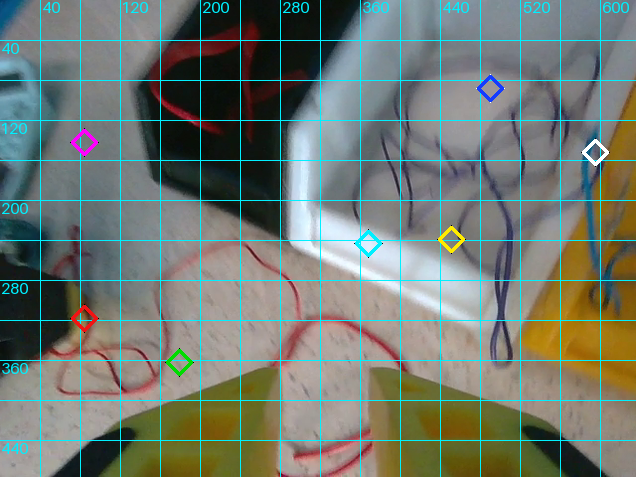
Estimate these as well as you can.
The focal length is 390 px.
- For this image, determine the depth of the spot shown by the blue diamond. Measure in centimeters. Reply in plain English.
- The distance from the camera to the spot shown by the blue diamond is 24.2 centimetres.
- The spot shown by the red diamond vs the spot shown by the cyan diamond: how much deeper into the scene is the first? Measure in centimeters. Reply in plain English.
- Relative to the camera, the spot shown by the red diamond is deeper than the spot shown by the cyan diamond by 9.3 centimetres.
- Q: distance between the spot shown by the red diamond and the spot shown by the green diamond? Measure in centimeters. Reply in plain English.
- As the crow flies, the spot shown by the red diamond to the spot shown by the green diamond is 9.3 centimetres.
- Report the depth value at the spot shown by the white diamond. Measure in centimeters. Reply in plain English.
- The spot shown by the white diamond appears at a camera distance of 13.4 centimetres.
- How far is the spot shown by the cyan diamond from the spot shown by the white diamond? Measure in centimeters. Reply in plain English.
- The real-world distance between the spot shown by the cyan diamond and the spot shown by the white diamond is approximately 9.6 centimetres.
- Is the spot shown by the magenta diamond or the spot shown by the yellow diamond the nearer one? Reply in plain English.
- Of the spot shown by the magenta diamond and the spot shown by the yellow diamond, the shallower in depth is the spot shown by the yellow diamond.
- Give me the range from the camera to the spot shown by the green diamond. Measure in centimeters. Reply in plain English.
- The distance from the camera to the spot shown by the green diamond is 24.6 centimetres.
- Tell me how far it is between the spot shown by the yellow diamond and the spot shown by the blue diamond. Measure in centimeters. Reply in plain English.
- Measured point to point, the spot shown by the yellow diamond and the spot shown by the blue diamond are 10.4 centimetres apart.
